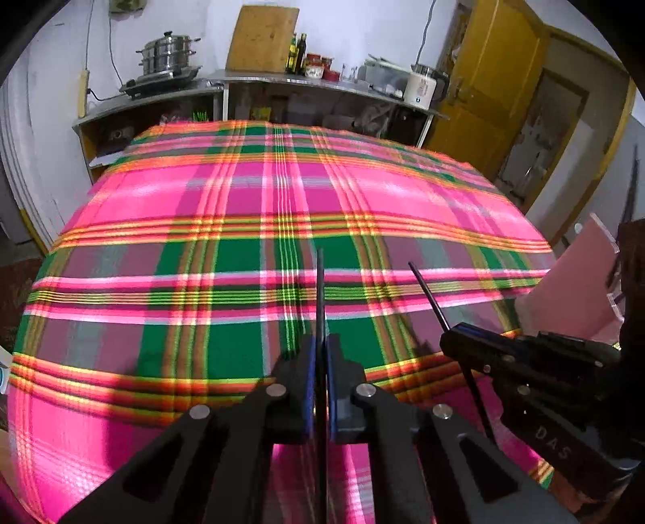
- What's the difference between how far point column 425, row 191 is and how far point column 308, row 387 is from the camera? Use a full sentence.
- The additional distance from the camera to point column 425, row 191, beyond point column 308, row 387, is 0.229 metres.
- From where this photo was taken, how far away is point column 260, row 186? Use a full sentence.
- Point column 260, row 186 sits 0.242 metres from the camera.
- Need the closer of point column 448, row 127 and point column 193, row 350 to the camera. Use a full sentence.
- Between point column 448, row 127 and point column 193, row 350, the one closer to the camera is point column 193, row 350.
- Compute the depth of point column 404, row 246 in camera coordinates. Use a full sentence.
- In camera coordinates, point column 404, row 246 has a depth of 0.220 metres.
